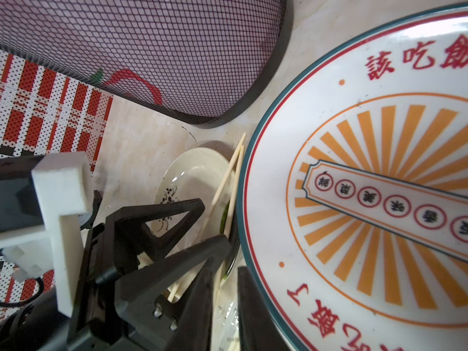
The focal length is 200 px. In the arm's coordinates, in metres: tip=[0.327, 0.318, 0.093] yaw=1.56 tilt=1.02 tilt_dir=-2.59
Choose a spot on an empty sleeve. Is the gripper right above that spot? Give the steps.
Empty sleeve: at (227, 317)
Spot straight below the gripper: (286, 272)
Offset right in the image ~ -0.070 m
Offset up in the image ~ -0.042 m
Image right, in the arm's axes = (cos(yaw), sin(yaw)) = (cos(1.56), sin(1.56)) = (0.011, 1.000)
Image up, in the arm's axes = (-sin(yaw), cos(yaw)) = (-1.000, 0.011)
Move = offset right * image right + offset up * image up = -0.070 * (0.011, 1.000) + (-0.042) * (-1.000, 0.011) = (0.041, -0.070) m
New position = tip + move = (0.327, 0.318) + (0.041, -0.070) = (0.368, 0.248) m
Length of the move = sqrt(0.041**2 + (-0.070)**2) = 0.081 m
Lined up (within 0.02 m)? 0.081 >= 0.02, so no
